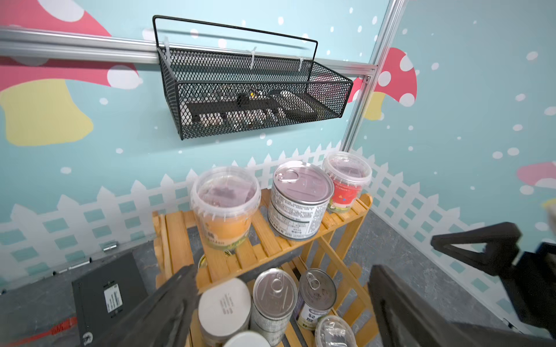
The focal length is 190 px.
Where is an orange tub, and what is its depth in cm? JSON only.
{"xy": [223, 207], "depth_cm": 18.9}
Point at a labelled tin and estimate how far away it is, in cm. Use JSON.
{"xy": [297, 201], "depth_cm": 20.7}
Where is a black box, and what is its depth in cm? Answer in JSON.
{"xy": [108, 294], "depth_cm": 37.6}
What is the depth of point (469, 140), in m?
0.537
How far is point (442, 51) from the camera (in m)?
0.554
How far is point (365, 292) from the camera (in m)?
0.343
